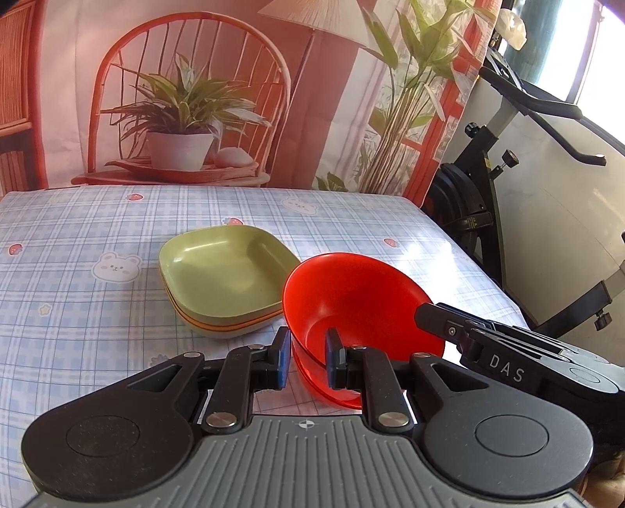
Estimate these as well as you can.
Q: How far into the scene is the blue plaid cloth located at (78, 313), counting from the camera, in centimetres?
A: Around 24.4 cm
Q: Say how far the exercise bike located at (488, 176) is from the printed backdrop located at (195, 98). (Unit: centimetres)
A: Around 82.0 cm
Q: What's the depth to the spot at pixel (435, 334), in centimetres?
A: Around 17.6 cm
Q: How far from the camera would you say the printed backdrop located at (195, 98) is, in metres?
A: Around 0.472 m
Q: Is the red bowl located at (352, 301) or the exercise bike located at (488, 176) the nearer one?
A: The red bowl
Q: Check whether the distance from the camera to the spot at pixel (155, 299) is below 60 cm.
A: Yep
